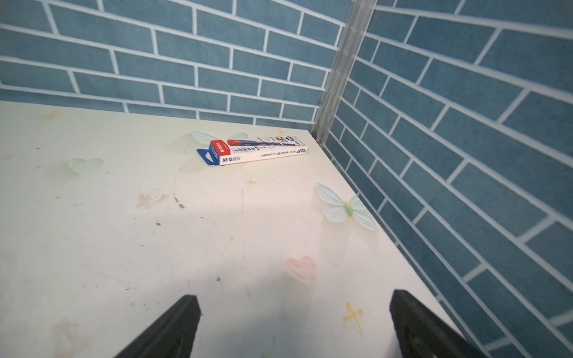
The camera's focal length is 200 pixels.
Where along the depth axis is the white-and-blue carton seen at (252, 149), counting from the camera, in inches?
13.9 inches.
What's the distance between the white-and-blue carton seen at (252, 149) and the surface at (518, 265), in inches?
14.7 inches.
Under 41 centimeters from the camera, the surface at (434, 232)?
Yes.
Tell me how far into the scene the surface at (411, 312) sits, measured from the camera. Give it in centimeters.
7.8 centimeters.
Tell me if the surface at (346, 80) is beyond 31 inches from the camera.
No.
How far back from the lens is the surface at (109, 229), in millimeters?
201 millimeters.
